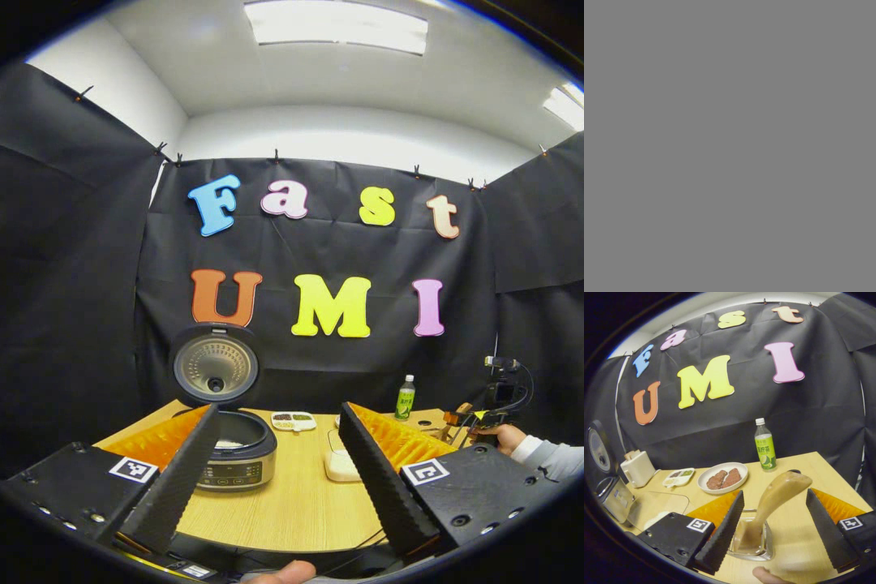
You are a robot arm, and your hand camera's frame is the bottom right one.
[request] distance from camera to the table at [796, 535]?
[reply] Approximately 155mm.
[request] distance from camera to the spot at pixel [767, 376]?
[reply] Approximately 568mm.
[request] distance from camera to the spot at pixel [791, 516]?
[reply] Approximately 212mm.
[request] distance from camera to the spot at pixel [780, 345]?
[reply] Approximately 498mm.
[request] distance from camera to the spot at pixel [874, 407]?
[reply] Approximately 330mm.
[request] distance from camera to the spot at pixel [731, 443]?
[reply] Approximately 697mm.
